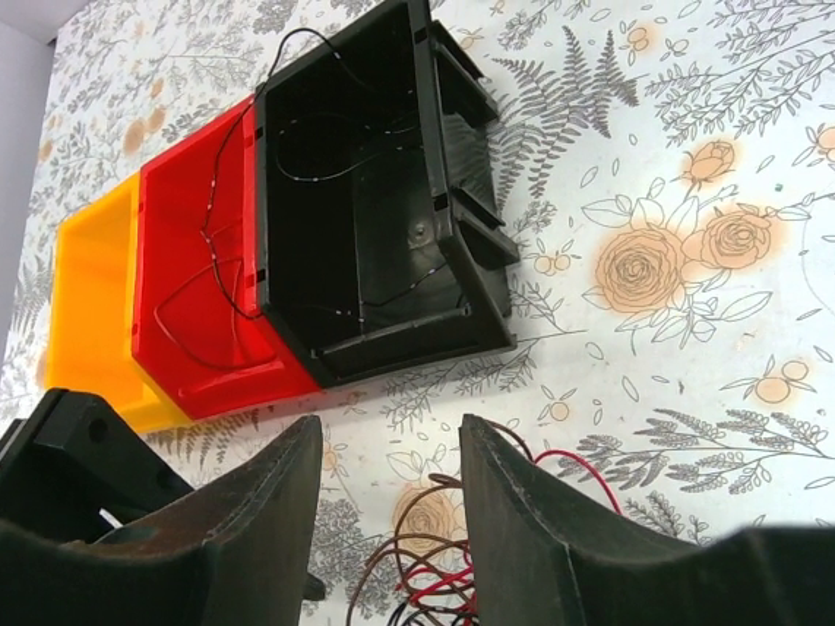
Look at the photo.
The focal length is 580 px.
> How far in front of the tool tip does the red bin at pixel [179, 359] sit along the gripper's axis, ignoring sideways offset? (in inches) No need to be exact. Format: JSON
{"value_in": 7}
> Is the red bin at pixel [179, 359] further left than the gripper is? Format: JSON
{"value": true}
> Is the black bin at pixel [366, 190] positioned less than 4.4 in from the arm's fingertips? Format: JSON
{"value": false}
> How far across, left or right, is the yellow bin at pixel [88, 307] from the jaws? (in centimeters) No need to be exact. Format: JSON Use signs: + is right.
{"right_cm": -25}
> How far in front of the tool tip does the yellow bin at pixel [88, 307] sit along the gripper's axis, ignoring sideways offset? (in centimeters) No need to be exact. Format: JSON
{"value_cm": 25}
